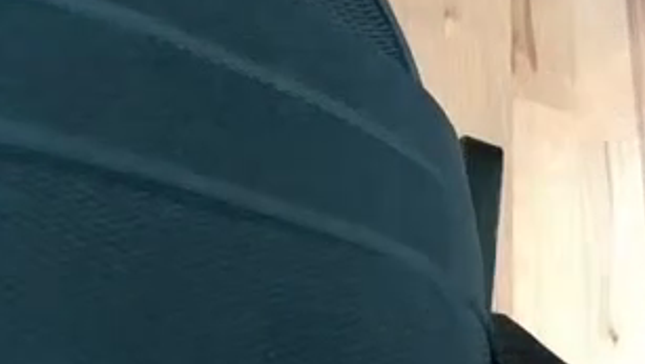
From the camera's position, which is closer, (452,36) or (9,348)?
(9,348)

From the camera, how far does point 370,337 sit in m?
0.07

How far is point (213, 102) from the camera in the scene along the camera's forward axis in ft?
0.24

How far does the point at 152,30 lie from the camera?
2.98 inches

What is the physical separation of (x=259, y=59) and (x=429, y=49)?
341 millimetres

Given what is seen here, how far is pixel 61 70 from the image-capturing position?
7.0cm

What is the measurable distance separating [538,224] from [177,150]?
0.34m

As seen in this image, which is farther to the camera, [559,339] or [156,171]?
[559,339]

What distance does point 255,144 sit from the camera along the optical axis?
0.07m

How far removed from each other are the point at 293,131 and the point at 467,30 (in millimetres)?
367

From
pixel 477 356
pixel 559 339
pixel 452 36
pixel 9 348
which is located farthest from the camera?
pixel 452 36

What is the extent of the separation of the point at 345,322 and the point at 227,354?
13mm

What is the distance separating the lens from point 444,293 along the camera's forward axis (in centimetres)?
7.9

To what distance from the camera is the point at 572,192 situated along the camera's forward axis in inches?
15.53

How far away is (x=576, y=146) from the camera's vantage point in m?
0.41

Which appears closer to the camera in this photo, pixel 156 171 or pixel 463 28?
pixel 156 171

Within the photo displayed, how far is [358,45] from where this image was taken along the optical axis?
0.296ft

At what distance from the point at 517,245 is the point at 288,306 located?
0.32 m

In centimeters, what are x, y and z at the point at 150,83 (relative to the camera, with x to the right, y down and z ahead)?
(-1.7, -1.0, 7.2)

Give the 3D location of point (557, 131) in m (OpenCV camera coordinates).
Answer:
(0.146, -0.031, 0.410)

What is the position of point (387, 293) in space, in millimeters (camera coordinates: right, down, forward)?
(7, 12, 73)

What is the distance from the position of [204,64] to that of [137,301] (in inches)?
1.10

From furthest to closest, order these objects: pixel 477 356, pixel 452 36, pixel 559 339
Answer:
pixel 452 36
pixel 559 339
pixel 477 356
